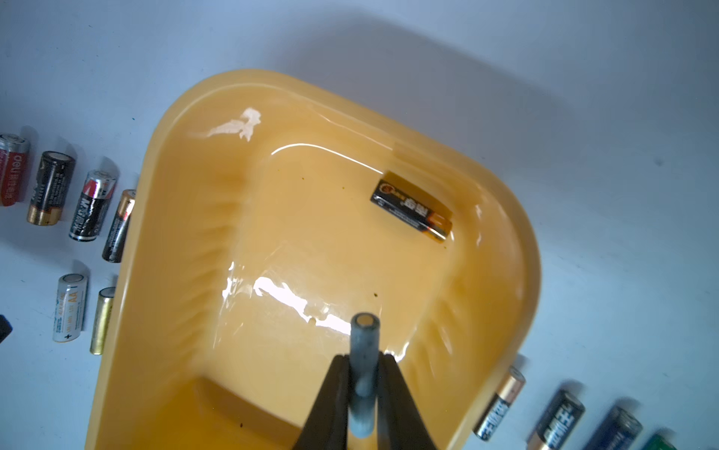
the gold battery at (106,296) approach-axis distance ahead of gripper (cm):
7
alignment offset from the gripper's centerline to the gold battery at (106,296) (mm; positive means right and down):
-180, 35
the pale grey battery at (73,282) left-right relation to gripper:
left
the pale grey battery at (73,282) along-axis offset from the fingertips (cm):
8
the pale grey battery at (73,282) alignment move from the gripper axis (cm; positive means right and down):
-21, 3
